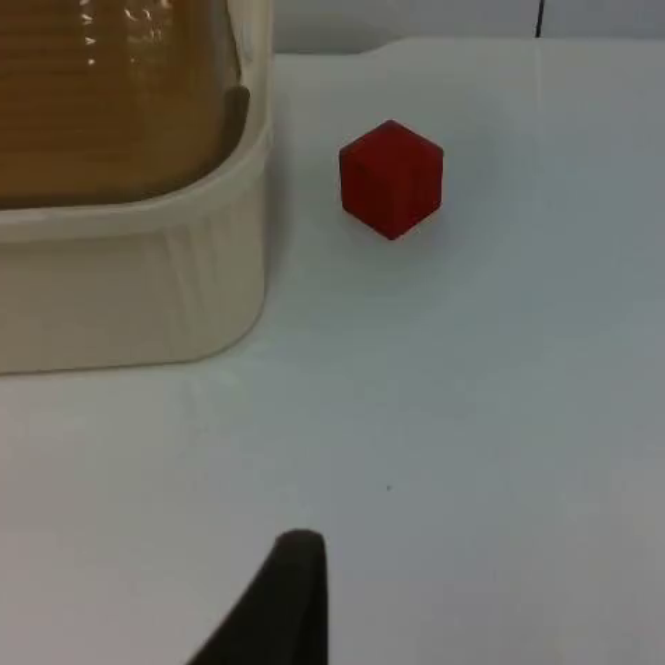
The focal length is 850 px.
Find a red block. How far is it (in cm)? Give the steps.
Location: (390, 168)
Edge pixels: (347, 208), (440, 146)
Size in the image = √((440 − 347)² + (208 − 146)²) = 112 px
Real size ≈ 7.5 cm
Depth = focal length × real size ÷ size in the image = 850 × 7.5 ÷ 112 = 56.9 cm
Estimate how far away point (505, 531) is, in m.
0.421
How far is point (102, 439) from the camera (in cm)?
46.5
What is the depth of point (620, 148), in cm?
62.4
